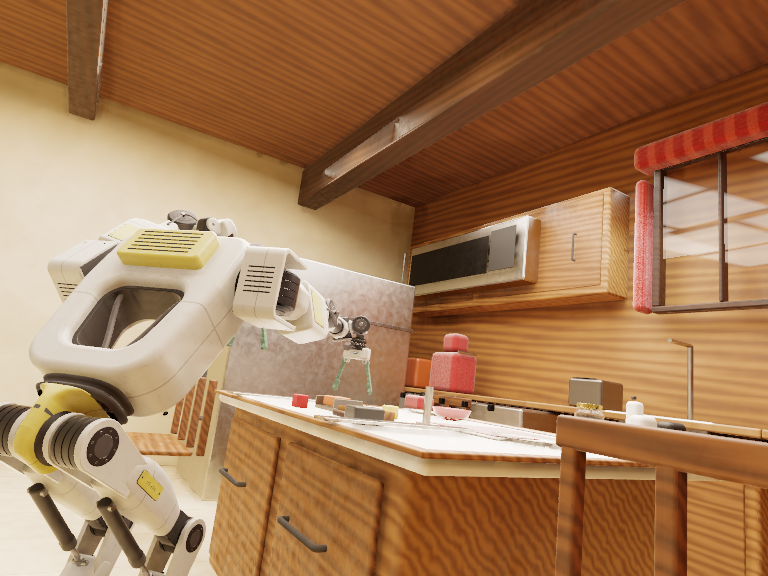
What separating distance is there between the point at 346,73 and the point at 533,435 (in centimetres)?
290.2

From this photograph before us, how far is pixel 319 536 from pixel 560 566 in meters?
0.713

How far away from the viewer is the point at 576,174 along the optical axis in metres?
4.099

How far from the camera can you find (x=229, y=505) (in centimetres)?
205.3

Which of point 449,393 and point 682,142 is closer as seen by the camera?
point 682,142

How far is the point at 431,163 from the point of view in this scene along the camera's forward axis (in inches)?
193.07

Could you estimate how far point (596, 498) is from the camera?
1.480 meters

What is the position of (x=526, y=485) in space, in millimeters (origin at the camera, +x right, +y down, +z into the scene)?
(383, 531, 1335)

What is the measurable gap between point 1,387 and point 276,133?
10.082 feet

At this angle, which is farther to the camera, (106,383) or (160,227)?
(160,227)

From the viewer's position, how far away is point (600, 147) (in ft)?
12.956

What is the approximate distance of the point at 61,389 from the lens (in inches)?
39.85

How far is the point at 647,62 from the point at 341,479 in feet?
10.494

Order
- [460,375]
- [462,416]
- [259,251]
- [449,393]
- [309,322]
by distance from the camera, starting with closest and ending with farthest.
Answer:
[259,251], [309,322], [462,416], [449,393], [460,375]

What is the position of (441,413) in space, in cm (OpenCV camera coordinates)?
(27.5, 60.1, 237.9)

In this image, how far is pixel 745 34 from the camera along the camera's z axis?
282.7 centimetres

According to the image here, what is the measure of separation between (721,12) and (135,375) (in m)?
3.331

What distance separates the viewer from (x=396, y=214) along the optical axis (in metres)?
5.982

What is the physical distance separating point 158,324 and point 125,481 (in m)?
0.336

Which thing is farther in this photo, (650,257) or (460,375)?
(460,375)

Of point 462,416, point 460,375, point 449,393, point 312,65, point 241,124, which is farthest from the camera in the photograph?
point 241,124

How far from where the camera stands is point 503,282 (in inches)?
157.64

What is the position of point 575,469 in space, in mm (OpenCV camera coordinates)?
(348, 330, 903)
